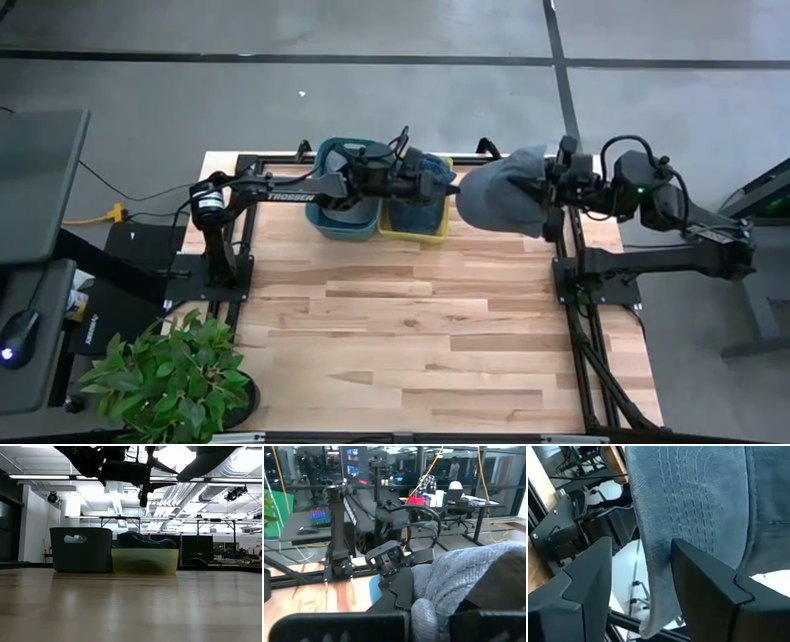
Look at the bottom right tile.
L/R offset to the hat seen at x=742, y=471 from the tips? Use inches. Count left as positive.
-1.9
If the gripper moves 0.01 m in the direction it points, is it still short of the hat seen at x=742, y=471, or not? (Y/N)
Y
